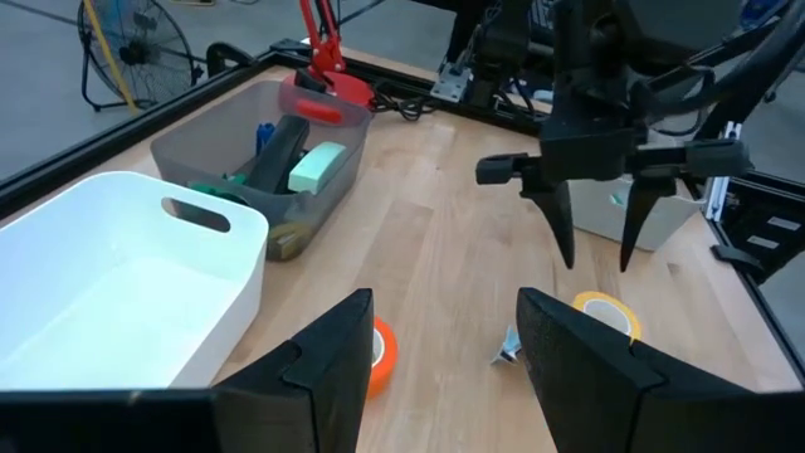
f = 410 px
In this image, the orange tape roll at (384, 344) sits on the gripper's left.
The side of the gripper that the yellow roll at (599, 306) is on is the right.
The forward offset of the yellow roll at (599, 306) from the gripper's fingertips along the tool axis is 9 in.
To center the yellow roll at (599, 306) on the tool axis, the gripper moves 7 in right and 5 in down.
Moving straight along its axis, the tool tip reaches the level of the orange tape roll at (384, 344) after 6 in.
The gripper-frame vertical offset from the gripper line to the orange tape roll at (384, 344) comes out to 5 in down.
